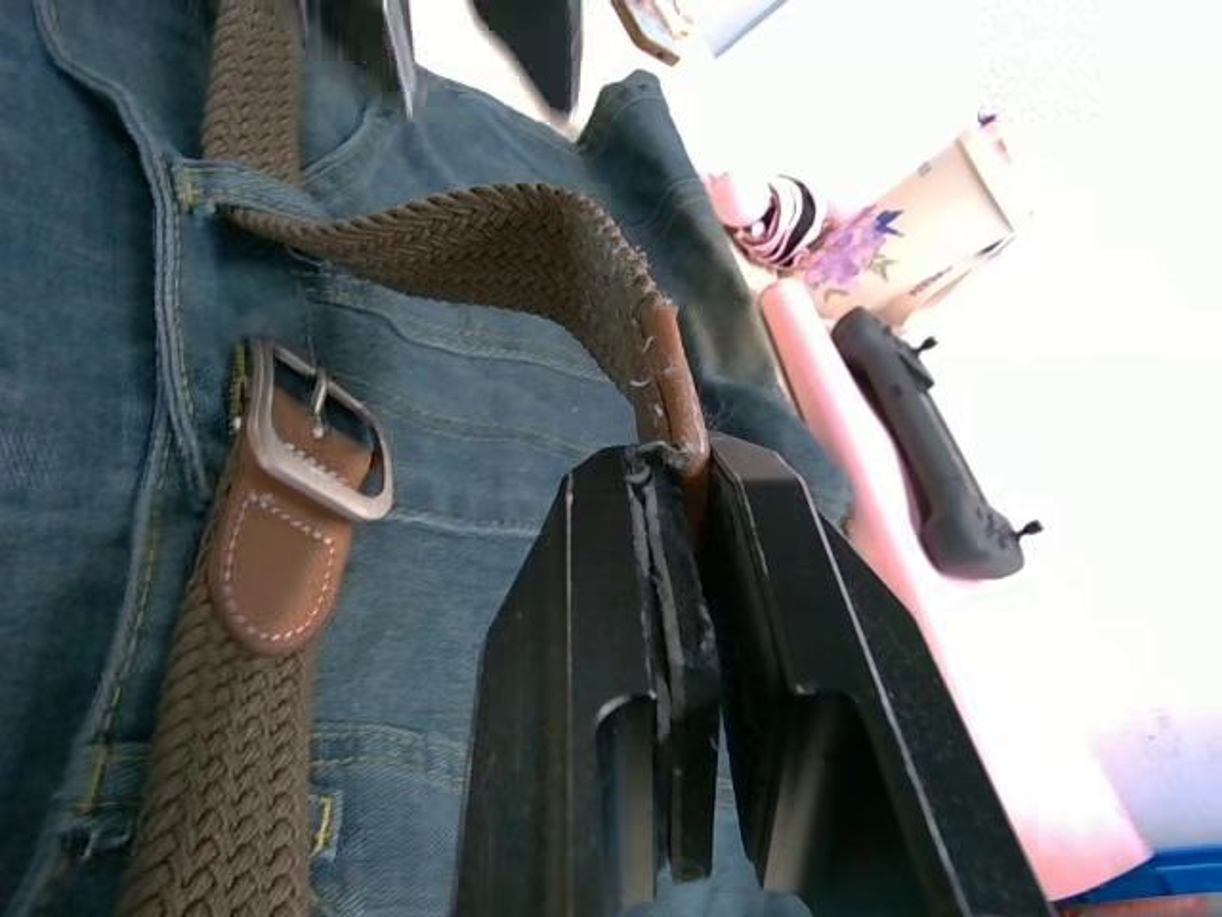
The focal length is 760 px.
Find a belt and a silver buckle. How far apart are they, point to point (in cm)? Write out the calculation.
Belt: at (222, 830), depth ≈ 12.7 cm
Silver buckle: at (277, 459), depth ≈ 16.5 cm
Offset in the image plane ≈ 6.3 cm
Depth offset = 16.5 − 12.7 = 3.8 cm
Total distance = √(offset in the image plane² + depth offset²) = √(6.3² + 3.8²) = 7.4 cm
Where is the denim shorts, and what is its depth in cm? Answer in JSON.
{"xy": [134, 291], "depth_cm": 18.1}
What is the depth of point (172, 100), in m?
0.215
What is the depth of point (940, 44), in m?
0.649
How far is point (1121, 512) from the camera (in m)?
0.497
